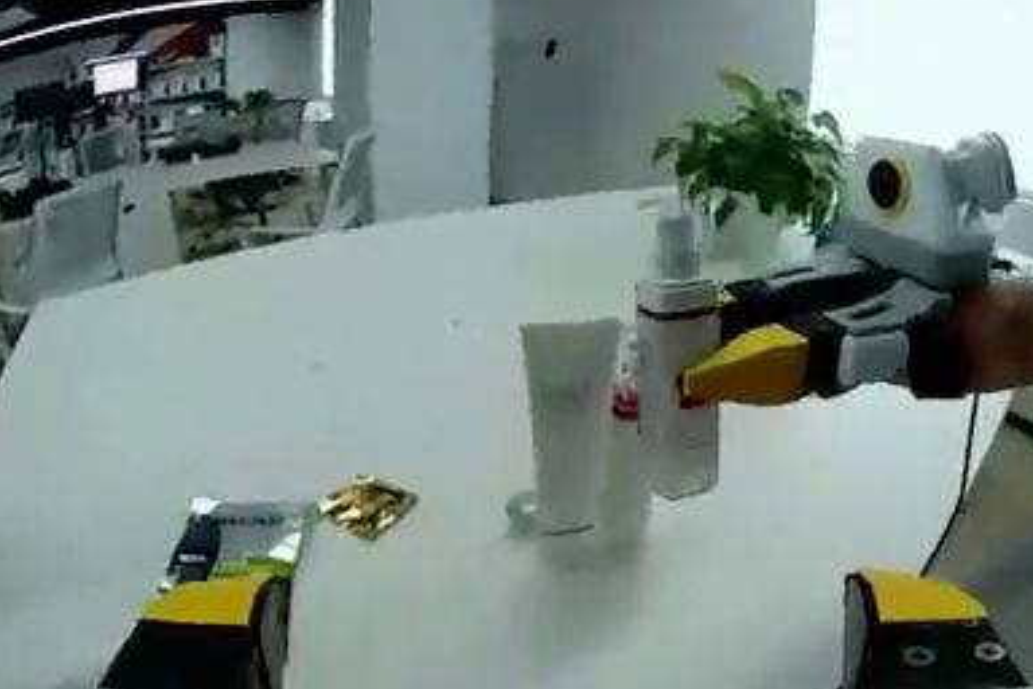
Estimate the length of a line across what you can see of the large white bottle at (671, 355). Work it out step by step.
True size ~ 2.6 cm
Edge pixels: (638, 355), (706, 355)
Size in the image = 706 - 638 = 68 px
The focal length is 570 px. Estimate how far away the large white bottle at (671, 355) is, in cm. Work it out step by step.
Depth = focal length * true size / size in the image = 570 * 2.6 / 68 = 21.8 cm
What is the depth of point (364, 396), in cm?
58.6
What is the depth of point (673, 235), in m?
0.203
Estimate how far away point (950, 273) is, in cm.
21.6
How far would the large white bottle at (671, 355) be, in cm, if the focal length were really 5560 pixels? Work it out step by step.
Depth = focal length * true size / size in the image = 5560 * 2.6 / 68 = 212.6 cm
